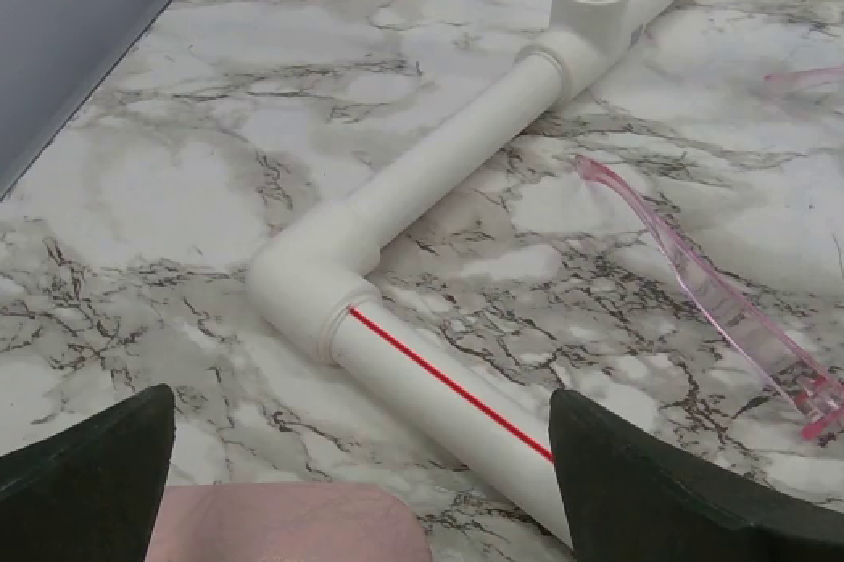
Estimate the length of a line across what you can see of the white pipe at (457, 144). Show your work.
Actual size ≈ 2.3 cm
Endpoints: (442, 126), (477, 168)
Apparent size = √((477 - 442)² + (168 - 126)²) = 55 px
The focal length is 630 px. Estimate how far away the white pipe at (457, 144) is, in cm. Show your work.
Depth = focal length × actual size / apparent size = 630 × 2.3 / 55 = 26.3 cm
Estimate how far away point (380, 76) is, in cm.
33.4
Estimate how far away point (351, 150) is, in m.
0.302
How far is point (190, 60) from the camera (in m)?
0.356
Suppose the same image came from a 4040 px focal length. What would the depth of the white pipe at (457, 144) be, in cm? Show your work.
Depth = focal length × actual size / apparent size = 4040 × 2.3 / 55 = 168.9 cm
